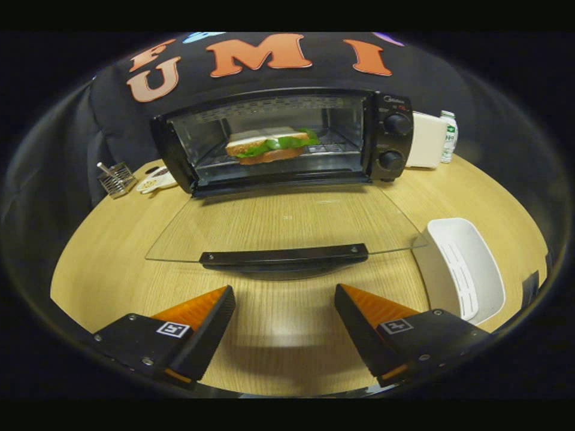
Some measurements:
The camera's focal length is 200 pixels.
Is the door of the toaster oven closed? No, it is open.
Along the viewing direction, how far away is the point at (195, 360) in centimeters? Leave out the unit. 6.1
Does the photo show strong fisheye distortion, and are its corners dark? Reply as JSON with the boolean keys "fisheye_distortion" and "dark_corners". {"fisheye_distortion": true, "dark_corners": true}
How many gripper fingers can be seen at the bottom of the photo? There are two gripper fingers.
